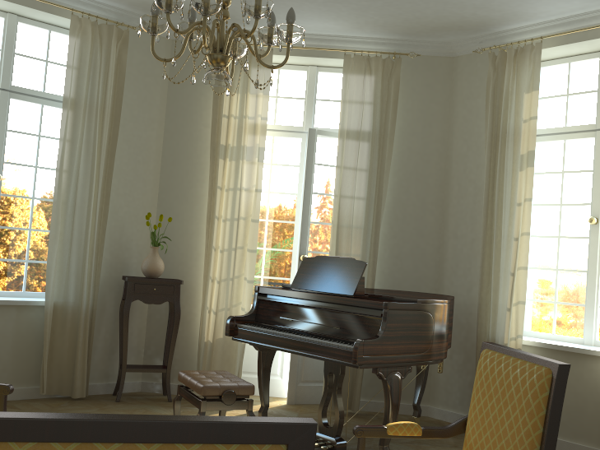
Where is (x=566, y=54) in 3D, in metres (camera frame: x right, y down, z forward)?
(2.38, -1.52, 6.40)

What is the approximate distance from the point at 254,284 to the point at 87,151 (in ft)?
6.83

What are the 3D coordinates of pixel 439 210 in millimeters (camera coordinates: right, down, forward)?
(1356, -144, 7014)

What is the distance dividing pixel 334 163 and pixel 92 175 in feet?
7.53

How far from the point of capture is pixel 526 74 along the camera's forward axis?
6.21 metres

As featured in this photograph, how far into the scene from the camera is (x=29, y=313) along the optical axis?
21.4 feet

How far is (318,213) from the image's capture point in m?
7.21

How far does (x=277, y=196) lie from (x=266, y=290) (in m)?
1.85

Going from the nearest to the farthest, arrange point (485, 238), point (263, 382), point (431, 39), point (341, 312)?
point (341, 312) → point (263, 382) → point (485, 238) → point (431, 39)

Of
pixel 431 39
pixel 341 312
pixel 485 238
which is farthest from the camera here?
pixel 431 39

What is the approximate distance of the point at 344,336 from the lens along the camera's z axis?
507 centimetres

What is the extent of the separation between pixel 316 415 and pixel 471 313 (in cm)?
169

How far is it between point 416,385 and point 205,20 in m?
4.39

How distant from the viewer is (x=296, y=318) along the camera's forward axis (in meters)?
5.51

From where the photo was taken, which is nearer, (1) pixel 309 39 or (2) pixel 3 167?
(2) pixel 3 167

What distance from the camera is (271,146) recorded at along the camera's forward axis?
7.53m

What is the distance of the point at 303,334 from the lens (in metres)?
5.25

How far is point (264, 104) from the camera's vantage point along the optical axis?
706 centimetres

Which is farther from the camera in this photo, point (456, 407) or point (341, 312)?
point (456, 407)

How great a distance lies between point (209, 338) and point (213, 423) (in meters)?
5.75

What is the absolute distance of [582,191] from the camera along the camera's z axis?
20.4 feet

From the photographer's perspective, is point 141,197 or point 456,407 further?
point 141,197

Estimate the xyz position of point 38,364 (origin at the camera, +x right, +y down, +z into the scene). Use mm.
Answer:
(-2304, 1227, 6570)
